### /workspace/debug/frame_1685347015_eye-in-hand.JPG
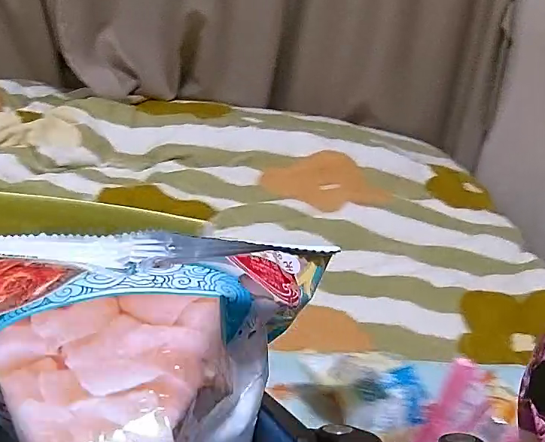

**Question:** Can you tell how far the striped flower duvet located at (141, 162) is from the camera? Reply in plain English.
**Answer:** It's roughly 114.9 centimeters from the lens.

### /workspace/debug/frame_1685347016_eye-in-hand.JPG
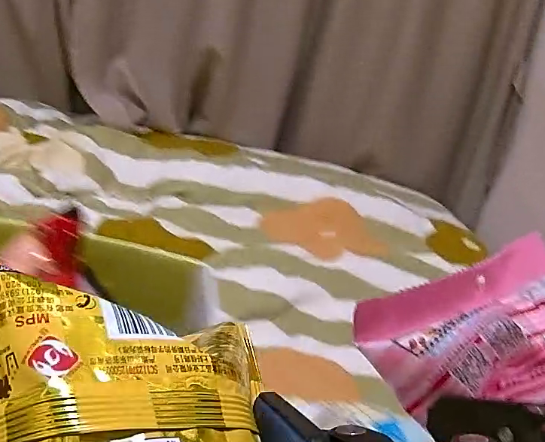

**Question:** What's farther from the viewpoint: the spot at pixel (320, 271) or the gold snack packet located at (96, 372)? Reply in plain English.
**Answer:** Farther: the spot at pixel (320, 271)

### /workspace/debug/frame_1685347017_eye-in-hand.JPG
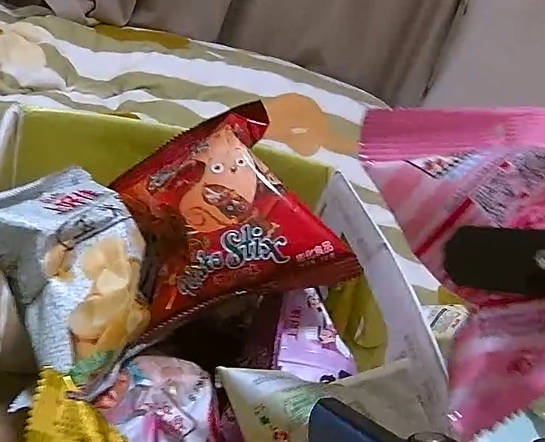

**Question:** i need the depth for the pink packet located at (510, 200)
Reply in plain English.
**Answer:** Estimated at 16.4 centimeters.

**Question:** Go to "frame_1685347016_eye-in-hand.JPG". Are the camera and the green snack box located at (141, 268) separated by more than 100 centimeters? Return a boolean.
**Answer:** False

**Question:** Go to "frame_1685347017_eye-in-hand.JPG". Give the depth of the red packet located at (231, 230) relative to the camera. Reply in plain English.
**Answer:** Approximately 27.2 centimeters.

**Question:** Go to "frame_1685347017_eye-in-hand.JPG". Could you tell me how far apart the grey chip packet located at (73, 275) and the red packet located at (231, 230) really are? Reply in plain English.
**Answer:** Straight line: 8.0 centimeters.

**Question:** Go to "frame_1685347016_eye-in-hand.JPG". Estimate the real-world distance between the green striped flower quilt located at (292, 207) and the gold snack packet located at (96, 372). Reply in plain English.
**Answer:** I get 111.1 centimeters.

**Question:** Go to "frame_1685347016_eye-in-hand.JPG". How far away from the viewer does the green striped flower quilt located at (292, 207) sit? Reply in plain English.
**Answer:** Roughly 121.8 centimeters from the viewpoint.

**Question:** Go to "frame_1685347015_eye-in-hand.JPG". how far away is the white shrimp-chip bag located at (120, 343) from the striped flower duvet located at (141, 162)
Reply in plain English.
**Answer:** Just about 108.0 centimeters.

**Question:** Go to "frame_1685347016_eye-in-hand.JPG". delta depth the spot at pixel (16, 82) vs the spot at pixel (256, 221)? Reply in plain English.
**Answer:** It's 27.1 centimeters deeper.

